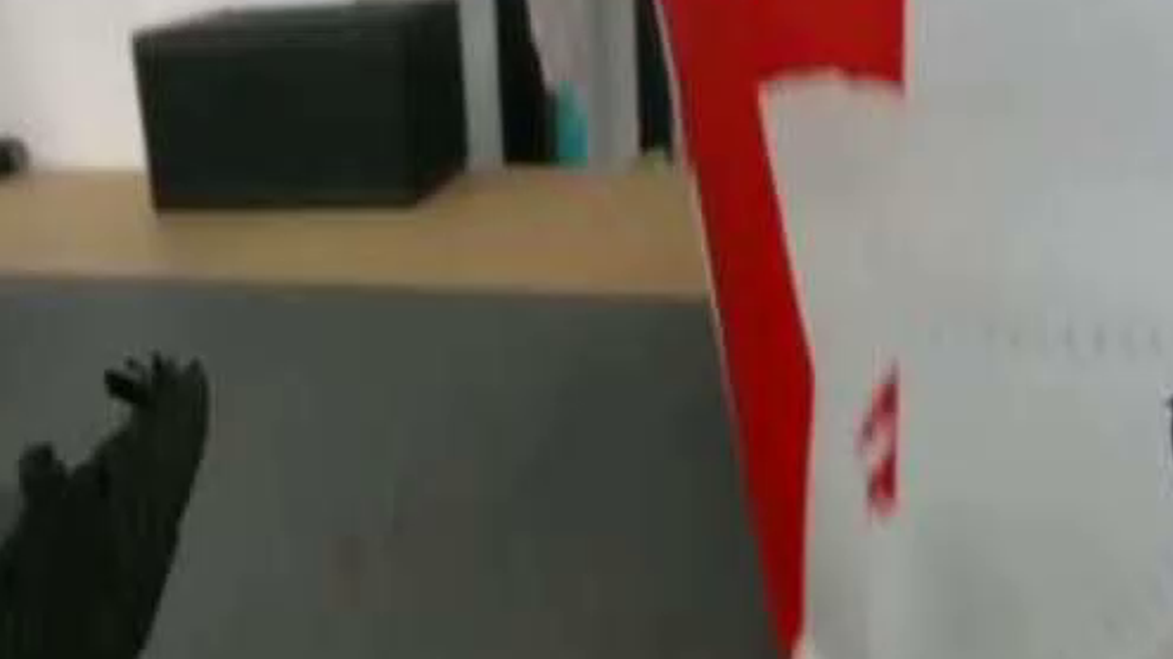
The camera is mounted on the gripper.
From end to end, how long is the black box located at x=299, y=103? I need it in cm. Answer in JSON.
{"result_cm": 22.5}
